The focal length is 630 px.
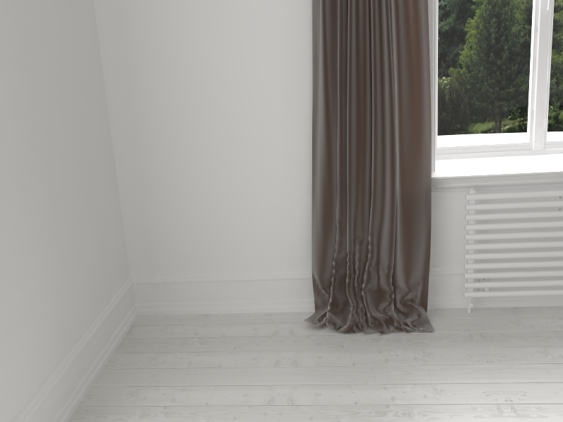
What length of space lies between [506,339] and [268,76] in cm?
158

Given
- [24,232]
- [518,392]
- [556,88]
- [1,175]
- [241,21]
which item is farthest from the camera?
[556,88]

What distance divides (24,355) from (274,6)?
1.79 m

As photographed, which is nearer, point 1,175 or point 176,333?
point 1,175

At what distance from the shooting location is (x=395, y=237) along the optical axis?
9.65ft

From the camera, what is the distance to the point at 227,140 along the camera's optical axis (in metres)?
2.98

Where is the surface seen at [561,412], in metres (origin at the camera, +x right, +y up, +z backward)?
(0.98, -0.71, -2.24)

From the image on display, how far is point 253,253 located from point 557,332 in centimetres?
143

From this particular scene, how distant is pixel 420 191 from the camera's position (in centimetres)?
284

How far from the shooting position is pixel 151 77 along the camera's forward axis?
2.92 meters

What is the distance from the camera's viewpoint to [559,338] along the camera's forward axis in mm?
2761

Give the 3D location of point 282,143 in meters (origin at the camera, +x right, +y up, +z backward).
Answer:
(0.00, 0.32, -2.97)

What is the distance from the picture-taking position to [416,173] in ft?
9.26

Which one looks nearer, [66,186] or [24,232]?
[24,232]

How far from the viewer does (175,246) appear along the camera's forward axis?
3141mm

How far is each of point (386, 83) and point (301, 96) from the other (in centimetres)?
40

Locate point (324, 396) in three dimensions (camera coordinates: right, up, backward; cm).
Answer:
(16, -71, -241)

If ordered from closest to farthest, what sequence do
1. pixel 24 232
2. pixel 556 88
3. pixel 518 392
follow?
pixel 24 232
pixel 518 392
pixel 556 88

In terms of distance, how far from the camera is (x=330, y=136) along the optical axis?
2829 mm

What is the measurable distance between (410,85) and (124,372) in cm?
175

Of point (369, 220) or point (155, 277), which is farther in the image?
point (155, 277)

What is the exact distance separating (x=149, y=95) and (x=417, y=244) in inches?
56.4

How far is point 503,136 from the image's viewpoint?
325cm
